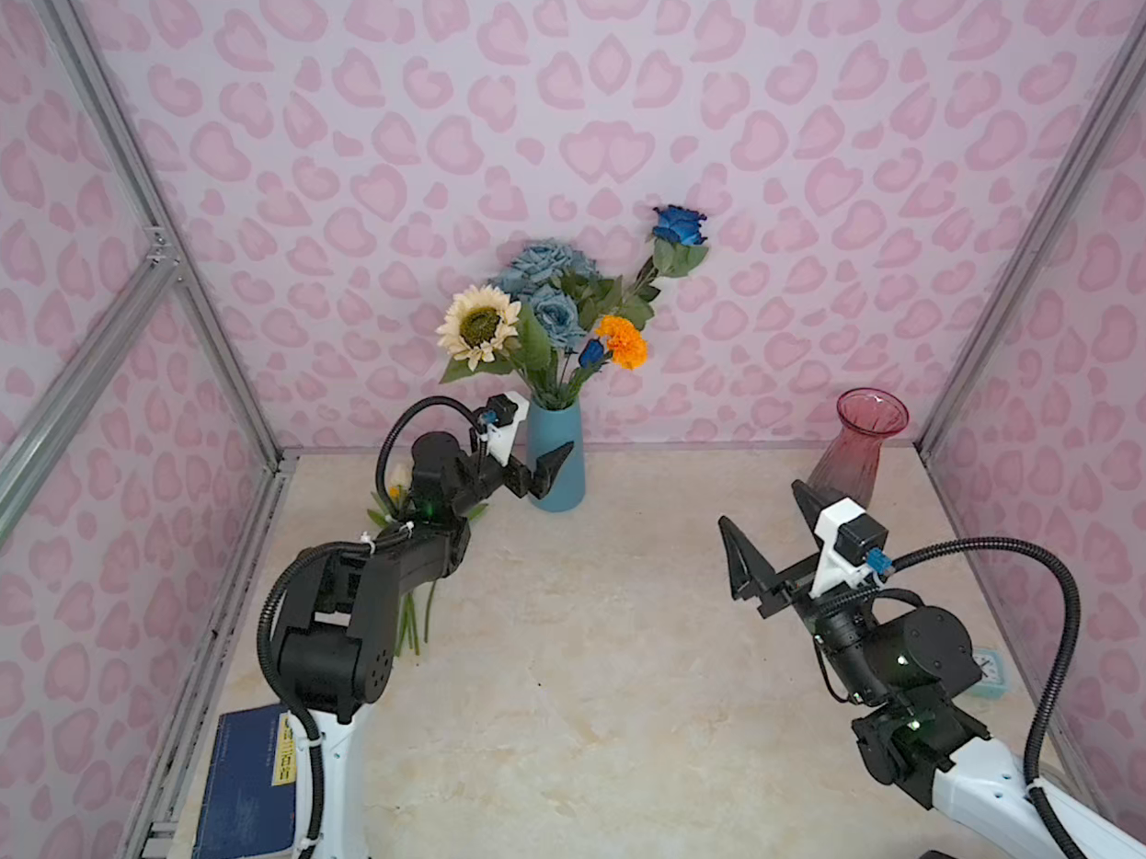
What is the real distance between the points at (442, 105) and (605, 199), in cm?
23.5
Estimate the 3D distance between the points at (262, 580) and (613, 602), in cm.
53.9
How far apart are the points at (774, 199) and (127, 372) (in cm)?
88.6
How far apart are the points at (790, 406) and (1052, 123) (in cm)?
51.4
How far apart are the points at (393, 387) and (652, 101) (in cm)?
58.3
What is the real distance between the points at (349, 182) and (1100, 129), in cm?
93.4
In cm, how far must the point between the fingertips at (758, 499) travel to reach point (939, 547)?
18.2
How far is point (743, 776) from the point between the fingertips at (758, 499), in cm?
40.1
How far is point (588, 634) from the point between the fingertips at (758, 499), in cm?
40.5
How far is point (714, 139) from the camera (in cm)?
87.4
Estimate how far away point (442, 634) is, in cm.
98.7
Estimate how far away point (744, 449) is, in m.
1.234
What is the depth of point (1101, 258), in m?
0.882
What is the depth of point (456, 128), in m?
0.860
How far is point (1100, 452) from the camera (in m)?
0.890
